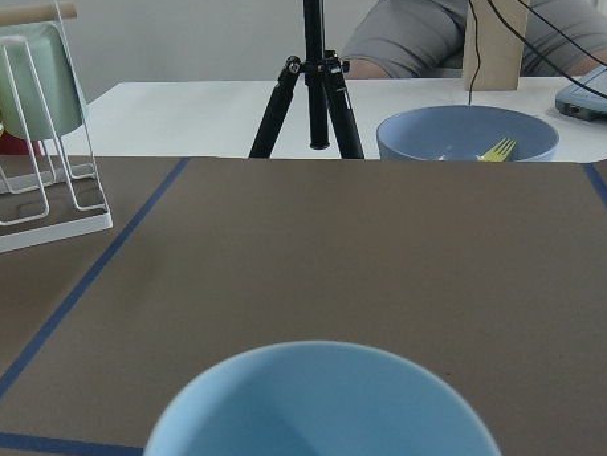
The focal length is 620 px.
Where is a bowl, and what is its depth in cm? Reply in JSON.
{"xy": [460, 131], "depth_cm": 76.3}
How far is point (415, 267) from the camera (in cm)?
45.0
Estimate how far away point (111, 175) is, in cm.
62.7
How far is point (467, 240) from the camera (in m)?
0.478
